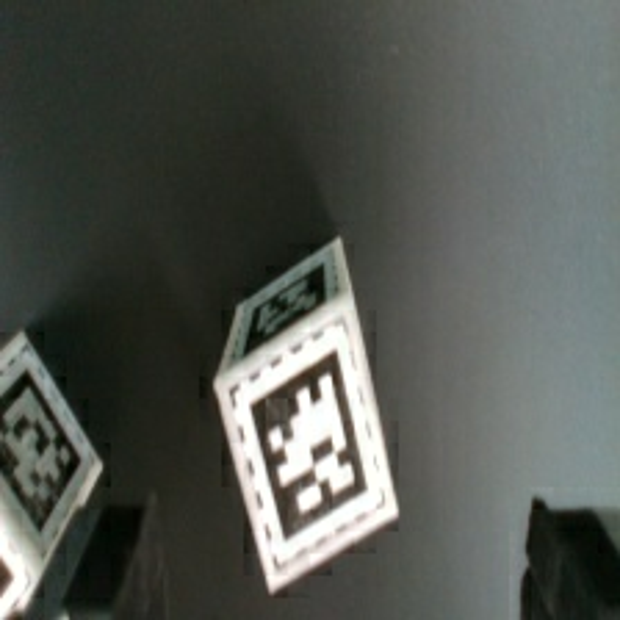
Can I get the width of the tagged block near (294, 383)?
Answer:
Approx. 0.031 m.
